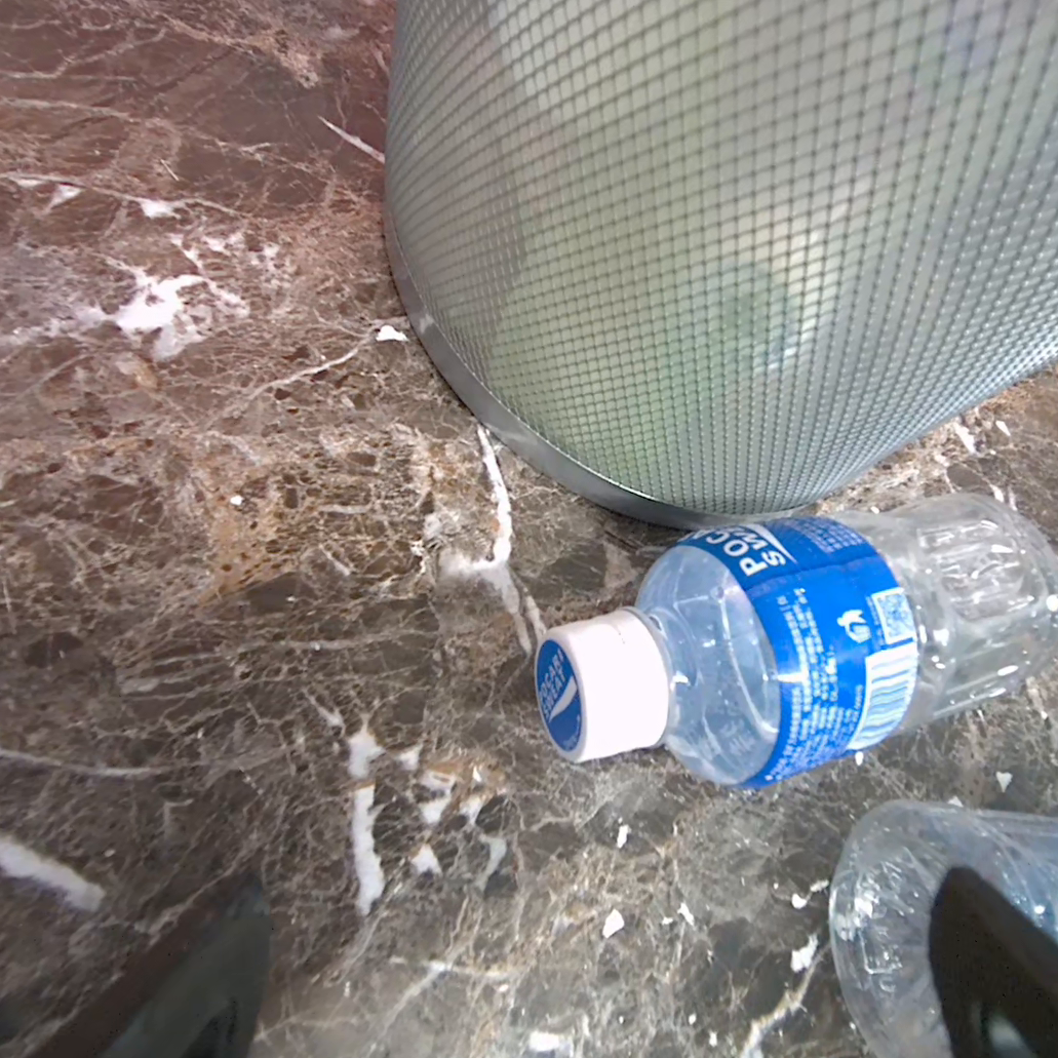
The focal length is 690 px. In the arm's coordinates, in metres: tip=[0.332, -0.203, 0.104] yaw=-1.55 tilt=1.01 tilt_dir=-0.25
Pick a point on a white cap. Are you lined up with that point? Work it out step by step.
White cap: at (598, 664)
Where the gripper would land if lowered vertically: (443, 909)
Offset right in the picture ≈ 0.020 m
Offset up in the picture ≈ 0.046 m
Picture right, in the arm's axes = (cos(yaw), sin(yaw)) = (cos(-1.55), sin(-1.55)) = (0.021, -1.000)
Picture up, in the arm's axes = (-sin(yaw), cos(yaw)) = (1.000, 0.021)
Move = offset right × picture right + offset up × picture up = 0.020 × (0.021, -1.000) + 0.046 × (1.000, 0.021) = (0.046, -0.019) m
New position = tip + move = (0.332, -0.203) + (0.046, -0.019) = (0.378, -0.222) m
Distance to move = √(0.046² + (-0.019)²) = 0.050 m
Lined up (within 0.02 m)? 0.050 ≥ 0.02, so no
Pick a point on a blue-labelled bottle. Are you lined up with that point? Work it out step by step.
Blue-labelled bottle: at (804, 633)
Where the gripper would land if lowered vertically: (443, 909)
Offset right in the picture ≈ 0.065 m
Offset up in the picture ≈ 0.053 m
Picture right, in the arm's axes = (cos(yaw), sin(yaw)) = (cos(-1.55), sin(-1.55)) = (0.021, -1.000)
Picture up, in the arm's axes = (-sin(yaw), cos(yaw)) = (1.000, 0.021)
Move = offset right × picture right + offset up × picture up = 0.065 × (0.021, -1.000) + 0.053 × (1.000, 0.021) = (0.054, -0.064) m
New position = tip + move = (0.332, -0.203) + (0.054, -0.064) = (0.386, -0.267) m
Distance to move = √(0.054² + (-0.064)²) = 0.084 m
Lined up (within 0.02 m)? 0.084 ≥ 0.02, so no
